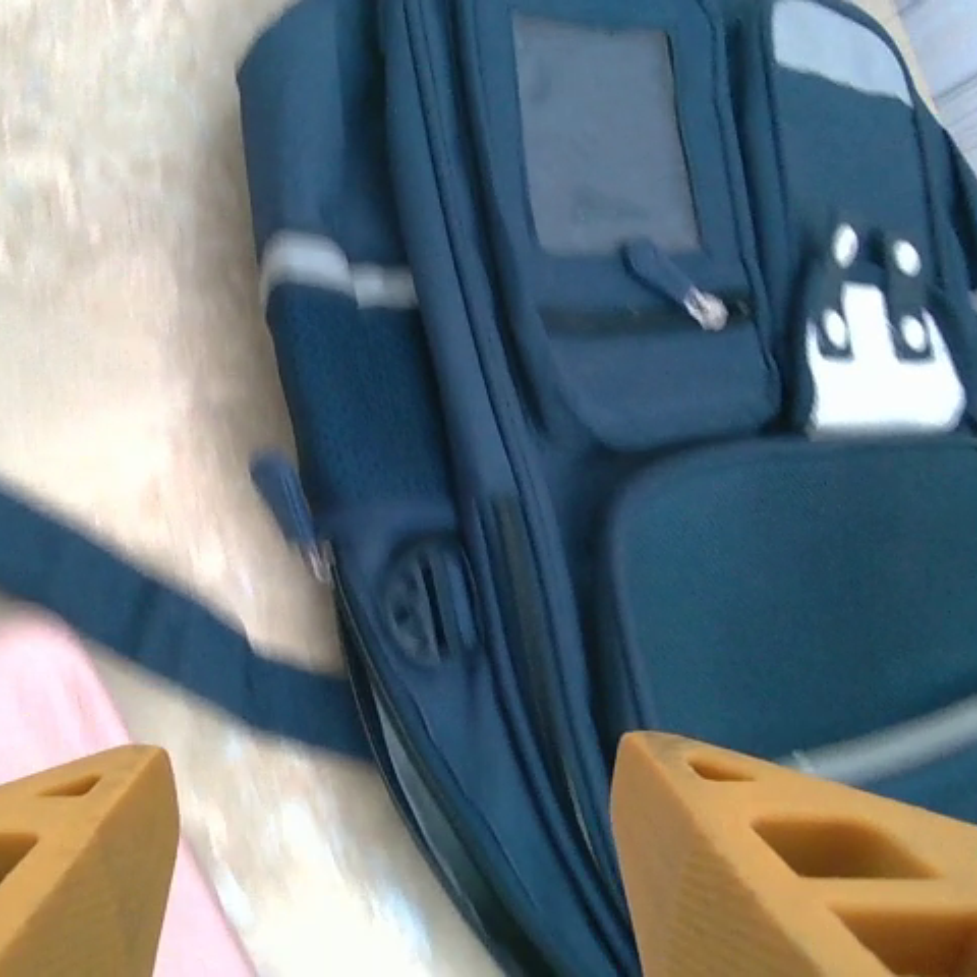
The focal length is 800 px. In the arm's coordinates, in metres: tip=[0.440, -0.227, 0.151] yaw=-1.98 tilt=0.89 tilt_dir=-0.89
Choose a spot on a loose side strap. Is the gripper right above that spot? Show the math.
Loose side strap: at (125, 611)
Going straight down, the gripper lands at: (132, 750)
Offset right in the image: about -0.006 m
Offset up in the image: about 0.034 m
Image right, in the arm's axes = (cos(yaw), sin(yaw)) = (cos(-1.98), sin(-1.98)) = (-0.398, -0.917)
Image up, in the arm's axes = (-sin(yaw), cos(yaw)) = (0.917, -0.398)
Move = offset right * image right + offset up * image up = -0.006 * (-0.398, -0.917) + 0.034 * (0.917, -0.398) = (0.034, -0.008) m
New position = tip + move = (0.440, -0.227) + (0.034, -0.008) = (0.474, -0.235) m
Length of the move = sqrt(0.034^2 + (-0.008)^2) = 0.035 m
Lined up (within 0.02 m)? 0.035 >= 0.02, so no
